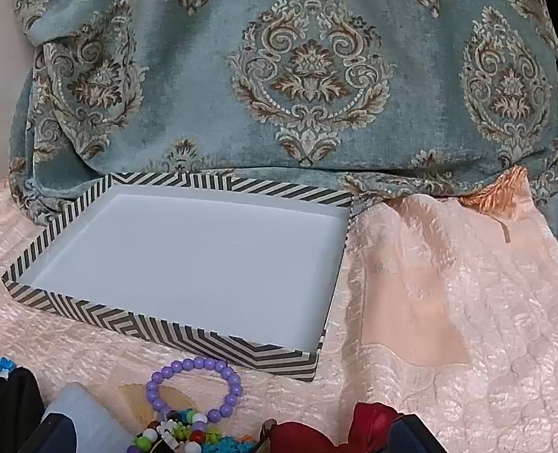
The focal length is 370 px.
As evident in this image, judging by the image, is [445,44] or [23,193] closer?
[445,44]

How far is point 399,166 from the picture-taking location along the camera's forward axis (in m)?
0.489

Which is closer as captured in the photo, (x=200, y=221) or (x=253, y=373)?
(x=253, y=373)

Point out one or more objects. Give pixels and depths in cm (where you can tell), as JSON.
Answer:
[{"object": "purple bead bracelet", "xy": [197, 385]}, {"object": "teal patterned curtain", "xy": [284, 36], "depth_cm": 46.2}, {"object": "pale blue band", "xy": [94, 440]}]

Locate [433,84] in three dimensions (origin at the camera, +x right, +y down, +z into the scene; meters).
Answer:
(0.204, -0.195, 0.438)

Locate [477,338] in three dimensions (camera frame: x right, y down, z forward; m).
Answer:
(0.179, 0.087, 0.285)

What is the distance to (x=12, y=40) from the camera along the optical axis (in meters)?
0.459

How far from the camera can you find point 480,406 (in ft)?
0.753

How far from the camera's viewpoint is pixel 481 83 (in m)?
0.465

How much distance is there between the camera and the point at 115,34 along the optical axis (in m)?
0.479

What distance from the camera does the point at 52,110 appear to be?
18.09 inches

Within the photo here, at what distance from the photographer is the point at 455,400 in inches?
9.17

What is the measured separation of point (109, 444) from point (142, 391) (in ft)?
0.246

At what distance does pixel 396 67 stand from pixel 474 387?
390mm

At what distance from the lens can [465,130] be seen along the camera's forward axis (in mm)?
469

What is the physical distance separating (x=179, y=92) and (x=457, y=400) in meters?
0.483

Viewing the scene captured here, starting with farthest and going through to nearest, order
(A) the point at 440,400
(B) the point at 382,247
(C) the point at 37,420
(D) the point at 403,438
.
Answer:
(B) the point at 382,247, (A) the point at 440,400, (C) the point at 37,420, (D) the point at 403,438

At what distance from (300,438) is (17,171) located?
22.03 inches
